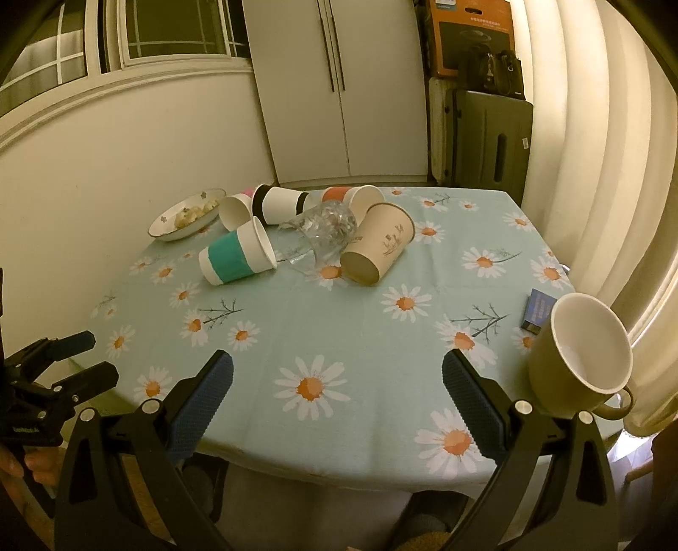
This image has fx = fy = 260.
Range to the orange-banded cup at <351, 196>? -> 334 mm
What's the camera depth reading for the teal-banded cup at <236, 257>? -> 304 mm
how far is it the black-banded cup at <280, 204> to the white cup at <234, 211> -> 92 mm
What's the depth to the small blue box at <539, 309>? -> 216 mm
